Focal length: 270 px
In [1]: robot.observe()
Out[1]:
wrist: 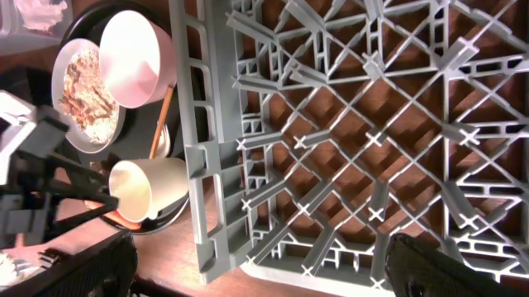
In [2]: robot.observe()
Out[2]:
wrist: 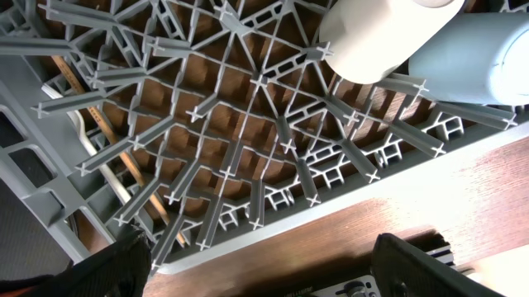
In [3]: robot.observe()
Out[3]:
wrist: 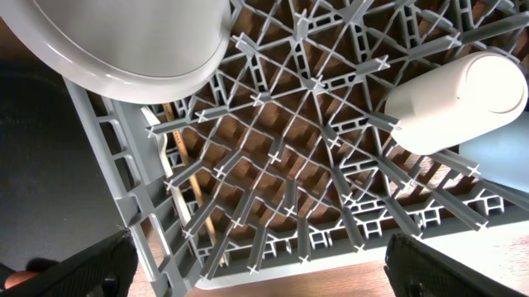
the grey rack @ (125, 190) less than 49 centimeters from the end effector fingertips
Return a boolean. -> true
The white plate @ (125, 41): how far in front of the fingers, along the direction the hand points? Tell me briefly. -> Something like 13.4 centimeters.
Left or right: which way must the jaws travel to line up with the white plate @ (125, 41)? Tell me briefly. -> Looks like left.
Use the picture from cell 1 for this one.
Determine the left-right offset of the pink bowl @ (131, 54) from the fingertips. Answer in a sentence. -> It comes to 19.1 centimeters to the left.
